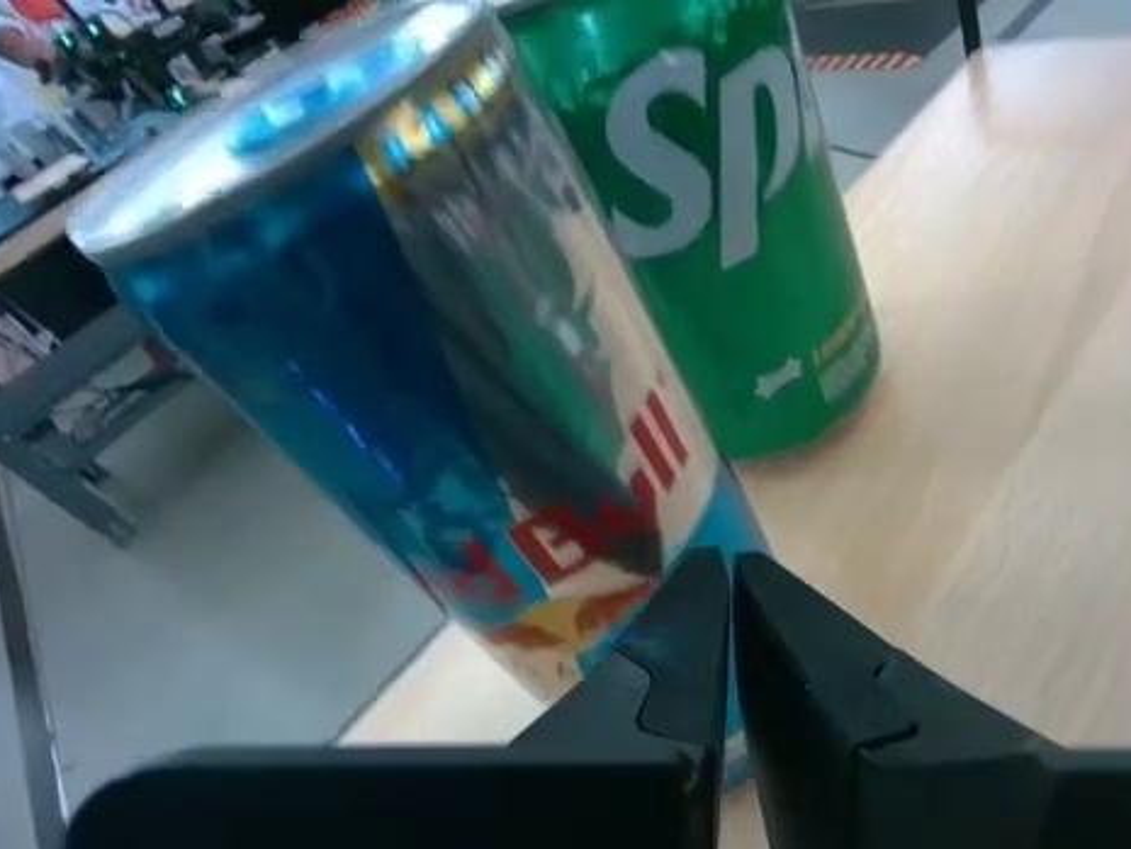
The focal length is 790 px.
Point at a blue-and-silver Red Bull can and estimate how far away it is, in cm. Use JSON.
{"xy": [349, 242], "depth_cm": 7.7}
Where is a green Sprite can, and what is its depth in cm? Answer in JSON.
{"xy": [674, 83], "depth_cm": 13.7}
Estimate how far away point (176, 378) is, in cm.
248.4
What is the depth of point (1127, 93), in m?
0.257
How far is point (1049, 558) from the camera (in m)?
0.160
